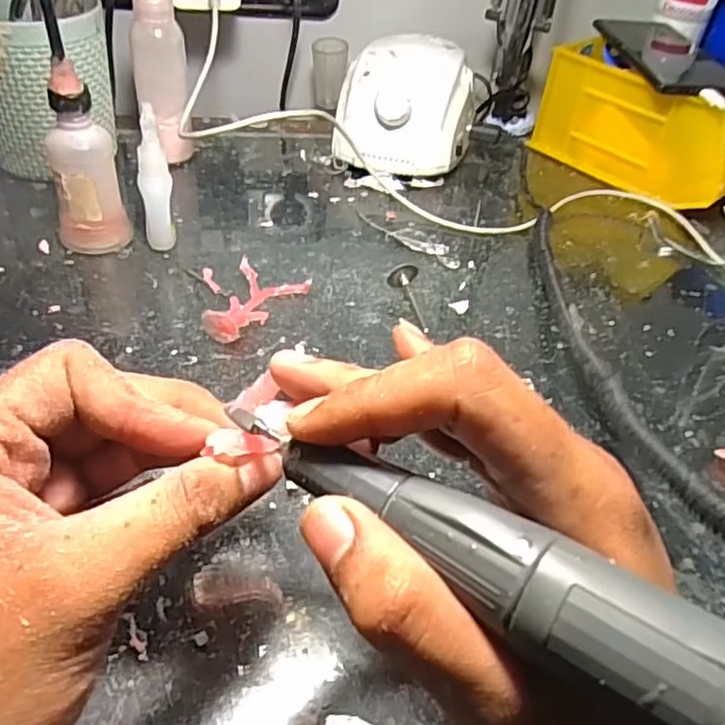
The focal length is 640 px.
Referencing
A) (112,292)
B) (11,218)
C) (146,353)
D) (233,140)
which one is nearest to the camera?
(146,353)

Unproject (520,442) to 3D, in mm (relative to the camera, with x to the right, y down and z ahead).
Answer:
(36, 18, 145)

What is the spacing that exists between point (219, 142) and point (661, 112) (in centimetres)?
35.4

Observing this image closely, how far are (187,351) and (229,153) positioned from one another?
24.2 cm

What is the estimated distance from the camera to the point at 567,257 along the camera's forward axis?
45.9 cm

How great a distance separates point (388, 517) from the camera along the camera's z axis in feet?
0.495

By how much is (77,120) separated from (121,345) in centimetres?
13.3

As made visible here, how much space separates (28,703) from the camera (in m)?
0.145

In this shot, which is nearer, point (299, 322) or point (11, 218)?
point (299, 322)

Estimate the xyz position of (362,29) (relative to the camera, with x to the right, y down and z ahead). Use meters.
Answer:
(0.000, -0.297, 0.575)

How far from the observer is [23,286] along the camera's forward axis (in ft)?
1.227

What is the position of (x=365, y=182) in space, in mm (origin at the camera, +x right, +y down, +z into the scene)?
(2, -142, 508)

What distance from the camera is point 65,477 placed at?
0.196 meters

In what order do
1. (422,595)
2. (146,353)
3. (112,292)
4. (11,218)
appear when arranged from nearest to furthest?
(422,595)
(146,353)
(112,292)
(11,218)

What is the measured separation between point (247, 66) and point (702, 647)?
590 mm

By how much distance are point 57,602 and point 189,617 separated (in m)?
0.103

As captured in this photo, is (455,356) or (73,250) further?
(73,250)

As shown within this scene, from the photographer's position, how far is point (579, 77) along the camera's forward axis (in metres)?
0.530

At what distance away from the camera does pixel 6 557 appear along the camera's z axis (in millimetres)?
152

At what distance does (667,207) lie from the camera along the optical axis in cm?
50.5

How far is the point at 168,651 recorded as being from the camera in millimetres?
232

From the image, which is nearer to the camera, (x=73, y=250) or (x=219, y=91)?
(x=73, y=250)

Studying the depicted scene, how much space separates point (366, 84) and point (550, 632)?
0.463m
